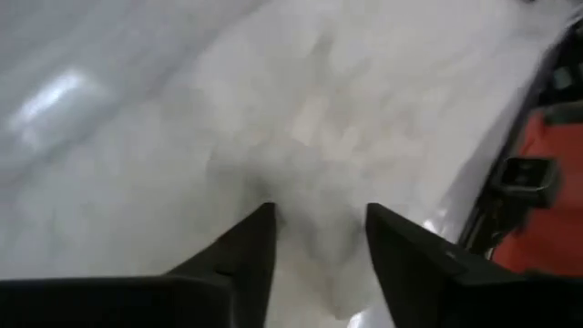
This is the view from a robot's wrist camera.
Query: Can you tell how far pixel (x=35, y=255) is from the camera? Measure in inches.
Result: I'd say 4.9 inches.
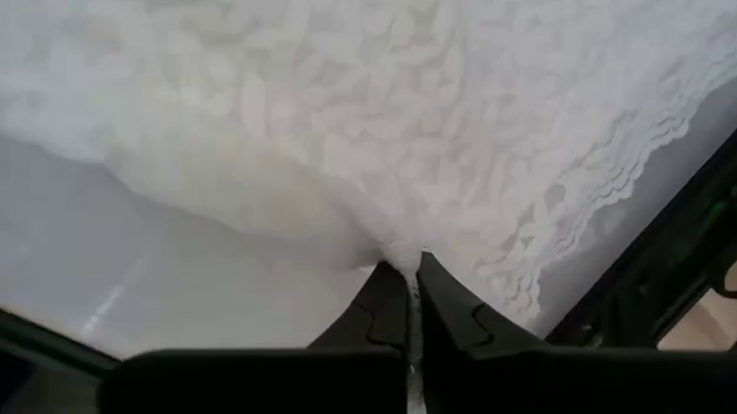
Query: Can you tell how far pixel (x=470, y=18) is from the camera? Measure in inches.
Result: I'd say 7.6 inches.
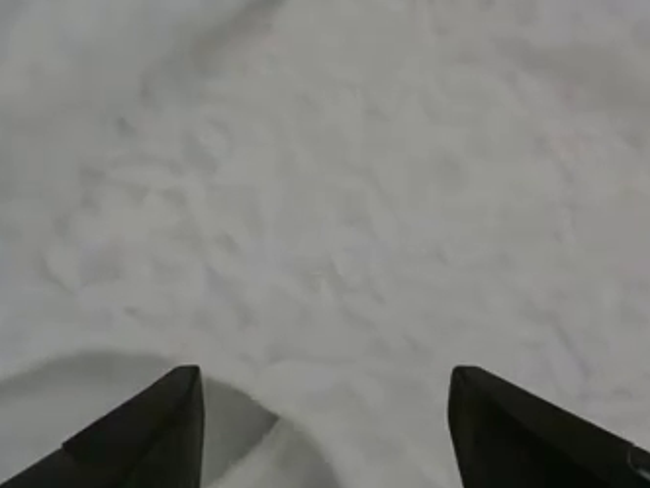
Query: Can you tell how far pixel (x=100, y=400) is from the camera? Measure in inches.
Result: I'd say 7.1 inches.
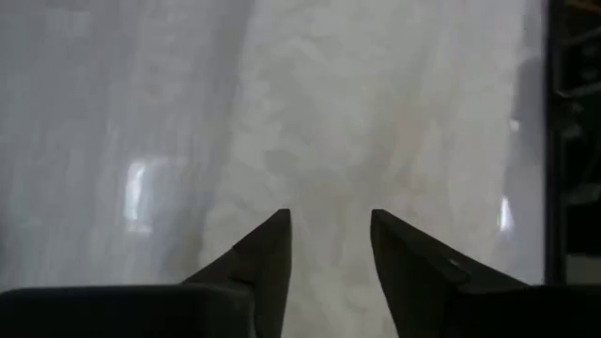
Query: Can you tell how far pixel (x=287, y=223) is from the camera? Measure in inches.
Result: I'd say 3.7 inches.
